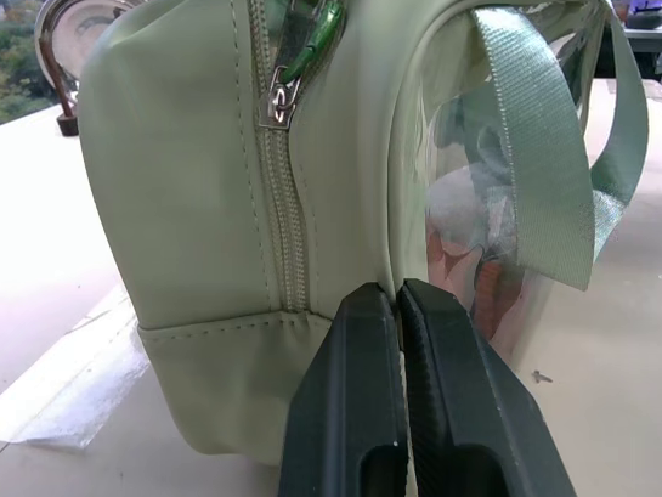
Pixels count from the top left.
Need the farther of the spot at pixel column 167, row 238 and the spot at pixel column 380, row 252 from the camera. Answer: Of the spot at pixel column 167, row 238 and the spot at pixel column 380, row 252, the camera is farther from the spot at pixel column 167, row 238.
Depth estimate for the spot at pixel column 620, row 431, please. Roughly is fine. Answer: The spot at pixel column 620, row 431 lies at roughly 178 mm from the camera.
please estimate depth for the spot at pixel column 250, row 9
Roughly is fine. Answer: From where the picture was taken, the spot at pixel column 250, row 9 is about 104 mm away.
